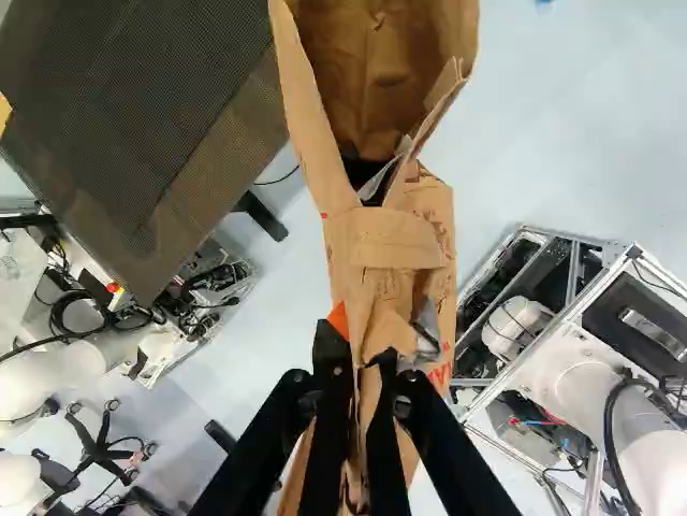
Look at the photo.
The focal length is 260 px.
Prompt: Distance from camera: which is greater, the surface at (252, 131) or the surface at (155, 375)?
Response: The surface at (155, 375)

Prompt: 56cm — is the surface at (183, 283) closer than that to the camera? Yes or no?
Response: No

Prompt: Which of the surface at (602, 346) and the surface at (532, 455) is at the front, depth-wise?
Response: The surface at (602, 346)

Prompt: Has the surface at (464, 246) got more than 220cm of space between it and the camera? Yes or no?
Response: No

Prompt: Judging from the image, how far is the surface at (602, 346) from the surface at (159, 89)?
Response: 99.2cm

